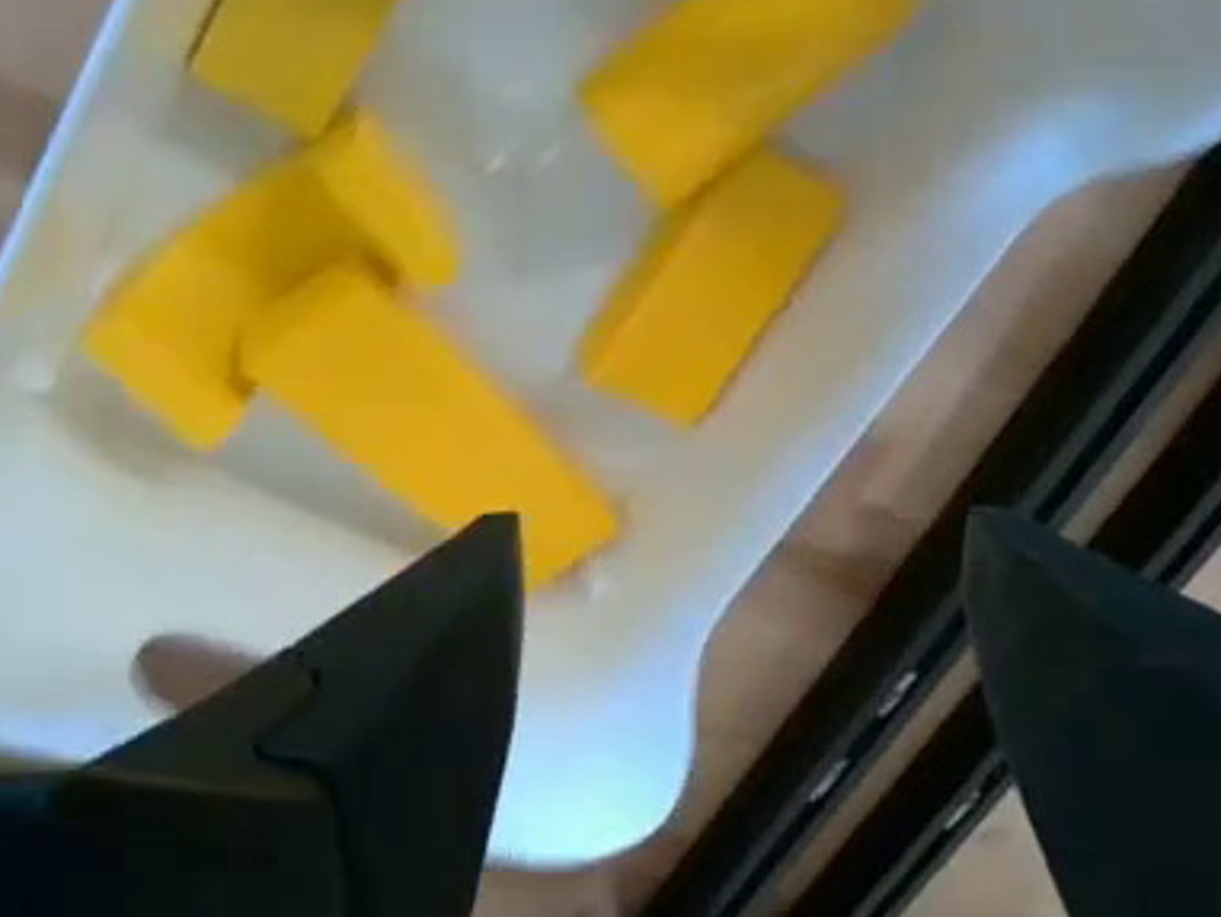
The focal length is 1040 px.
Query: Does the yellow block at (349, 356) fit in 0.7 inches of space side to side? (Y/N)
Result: N
